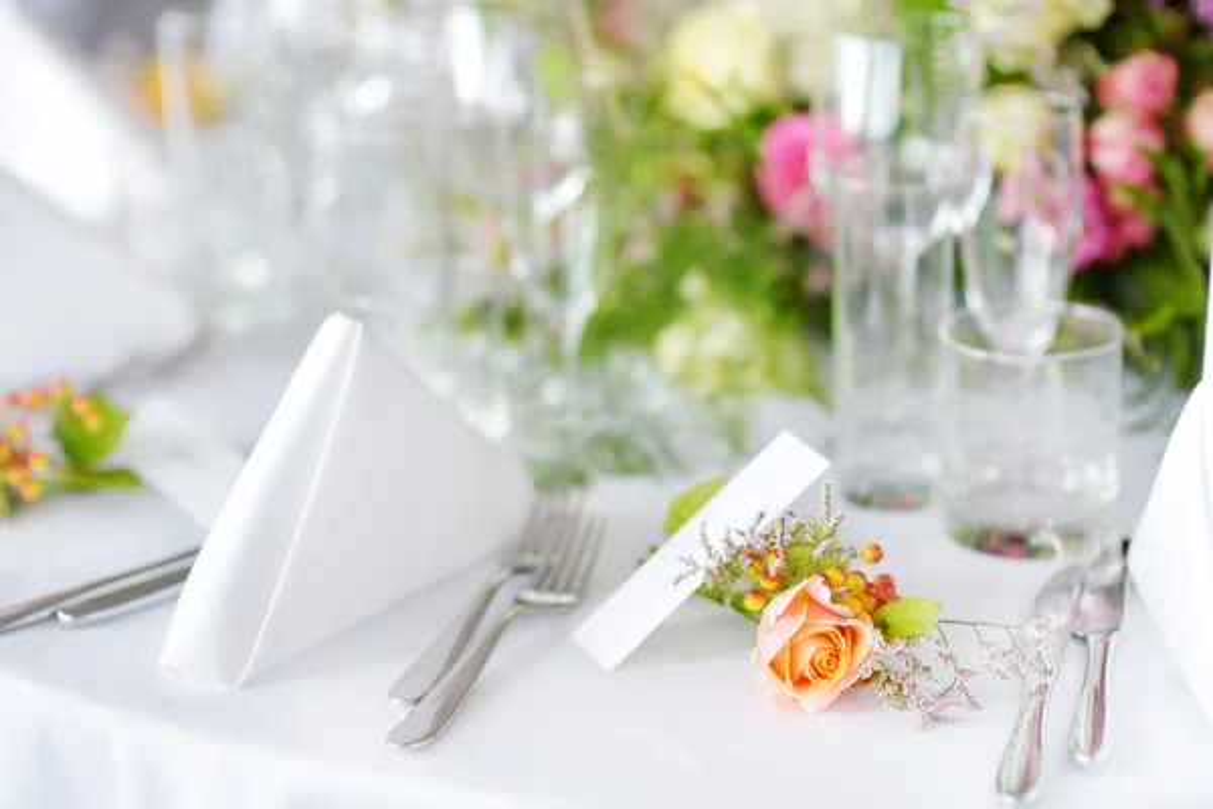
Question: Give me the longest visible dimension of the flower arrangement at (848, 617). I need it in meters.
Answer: roughly 0.155 meters

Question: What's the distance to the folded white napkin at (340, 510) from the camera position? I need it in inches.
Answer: roughly 34.7 inches

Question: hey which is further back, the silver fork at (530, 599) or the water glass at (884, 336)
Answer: the water glass

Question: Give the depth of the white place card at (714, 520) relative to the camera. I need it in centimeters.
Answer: roughly 87.7 centimeters

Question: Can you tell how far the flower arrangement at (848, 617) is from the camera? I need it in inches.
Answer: roughly 32.2 inches

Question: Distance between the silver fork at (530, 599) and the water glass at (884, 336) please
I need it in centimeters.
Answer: roughly 25.0 centimeters

